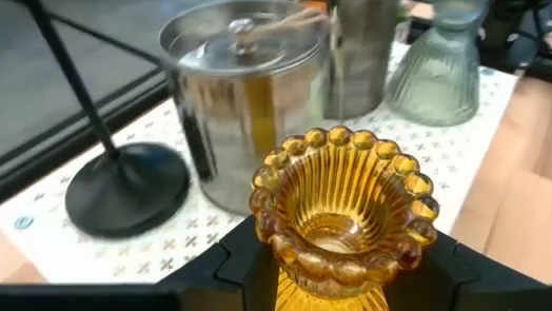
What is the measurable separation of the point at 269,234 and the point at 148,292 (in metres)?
0.044

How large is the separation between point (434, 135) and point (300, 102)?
0.422 feet

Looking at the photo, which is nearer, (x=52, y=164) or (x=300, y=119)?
(x=300, y=119)

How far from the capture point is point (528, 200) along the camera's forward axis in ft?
1.154

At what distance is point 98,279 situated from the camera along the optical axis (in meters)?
0.190

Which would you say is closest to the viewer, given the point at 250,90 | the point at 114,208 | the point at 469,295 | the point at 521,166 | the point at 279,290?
the point at 469,295

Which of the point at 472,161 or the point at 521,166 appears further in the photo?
the point at 521,166

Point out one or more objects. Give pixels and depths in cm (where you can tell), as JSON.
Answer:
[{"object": "amber glass candle holder", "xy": [343, 197]}, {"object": "shiny silver cup", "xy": [235, 80], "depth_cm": 14.2}]

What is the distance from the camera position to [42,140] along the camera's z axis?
18.22 inches

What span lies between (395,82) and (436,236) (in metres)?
0.201

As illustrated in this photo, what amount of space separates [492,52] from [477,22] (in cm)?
36.0

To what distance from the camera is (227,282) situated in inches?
2.33

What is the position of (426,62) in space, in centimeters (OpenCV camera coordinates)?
(10.4, -6.4, 23.1)

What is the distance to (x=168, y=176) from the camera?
21.4 cm

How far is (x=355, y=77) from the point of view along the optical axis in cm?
22.7

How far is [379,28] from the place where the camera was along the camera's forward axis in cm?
21.1

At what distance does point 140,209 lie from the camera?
20.2 cm

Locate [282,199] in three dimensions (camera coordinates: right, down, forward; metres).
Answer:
(0.002, 0.011, 0.089)
